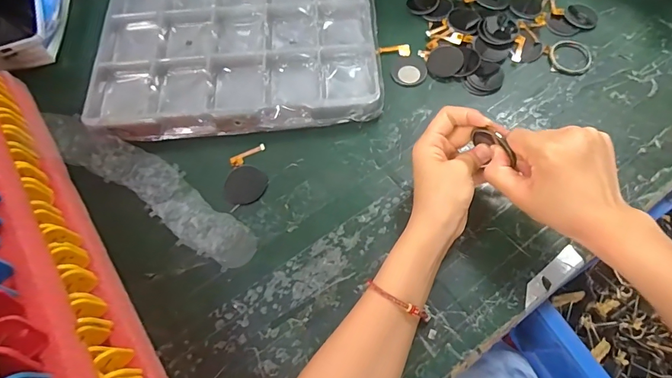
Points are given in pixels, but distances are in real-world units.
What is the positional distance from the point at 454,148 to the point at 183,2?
0.39 metres

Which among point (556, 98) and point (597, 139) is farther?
point (556, 98)

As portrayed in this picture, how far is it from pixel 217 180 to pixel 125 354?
0.553 ft

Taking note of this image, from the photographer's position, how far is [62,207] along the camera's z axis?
40.0 cm

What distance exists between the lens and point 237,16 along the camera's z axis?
50.3cm

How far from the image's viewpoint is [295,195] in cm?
41.4

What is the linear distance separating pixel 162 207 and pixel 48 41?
25.6 cm

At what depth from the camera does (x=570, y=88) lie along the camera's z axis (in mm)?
434

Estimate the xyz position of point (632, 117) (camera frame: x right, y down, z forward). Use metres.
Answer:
(0.321, -0.077, 0.411)

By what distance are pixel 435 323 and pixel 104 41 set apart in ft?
1.51

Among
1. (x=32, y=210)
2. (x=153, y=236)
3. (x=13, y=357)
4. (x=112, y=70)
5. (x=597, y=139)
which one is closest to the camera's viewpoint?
(x=13, y=357)

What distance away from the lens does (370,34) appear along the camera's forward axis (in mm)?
455

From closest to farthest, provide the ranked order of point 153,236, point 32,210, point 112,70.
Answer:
point 32,210, point 153,236, point 112,70

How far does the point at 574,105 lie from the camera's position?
425 millimetres

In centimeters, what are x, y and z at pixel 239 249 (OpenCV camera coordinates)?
(-8.8, 5.6, 39.7)

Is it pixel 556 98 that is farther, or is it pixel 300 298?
pixel 556 98

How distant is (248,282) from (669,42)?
54.4cm

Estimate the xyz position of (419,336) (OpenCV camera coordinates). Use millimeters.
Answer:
(72, 125, 345)

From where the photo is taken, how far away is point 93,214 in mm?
425

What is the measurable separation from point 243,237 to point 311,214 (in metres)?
0.07

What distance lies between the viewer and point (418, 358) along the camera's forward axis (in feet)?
1.11

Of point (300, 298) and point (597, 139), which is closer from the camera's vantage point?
point (597, 139)

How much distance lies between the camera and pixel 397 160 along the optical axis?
0.42 metres
